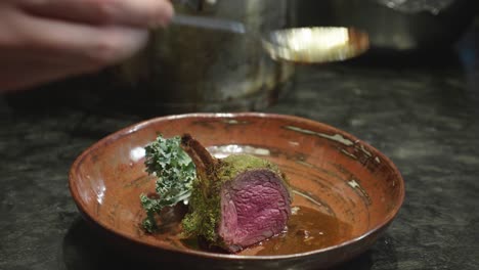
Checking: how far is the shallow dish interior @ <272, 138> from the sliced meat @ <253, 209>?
11.3 centimeters
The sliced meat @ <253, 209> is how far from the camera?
69.5 centimeters
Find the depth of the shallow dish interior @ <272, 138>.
79.7 centimeters
